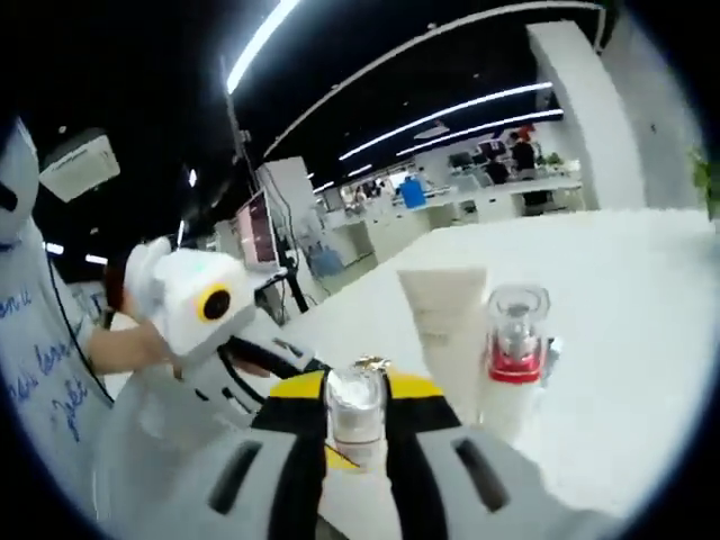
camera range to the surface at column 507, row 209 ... 186 cm
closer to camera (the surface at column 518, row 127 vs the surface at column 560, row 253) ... the surface at column 560, row 253
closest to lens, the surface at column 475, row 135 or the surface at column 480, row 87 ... the surface at column 480, row 87
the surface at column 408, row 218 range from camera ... 269 cm
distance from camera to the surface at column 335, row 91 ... 250 cm
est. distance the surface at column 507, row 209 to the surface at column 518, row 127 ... 360 cm
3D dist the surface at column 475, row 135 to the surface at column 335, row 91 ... 339 cm
